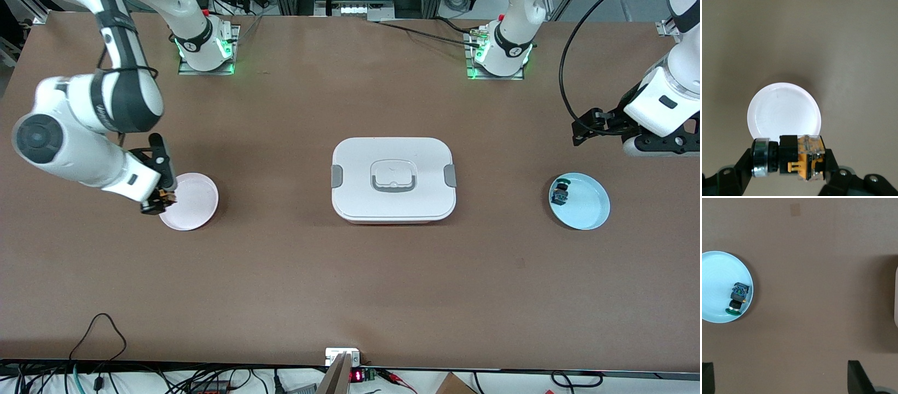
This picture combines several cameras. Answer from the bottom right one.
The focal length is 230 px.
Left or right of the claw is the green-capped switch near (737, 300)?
Left.
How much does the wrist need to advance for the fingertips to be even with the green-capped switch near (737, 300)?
39.3 cm.
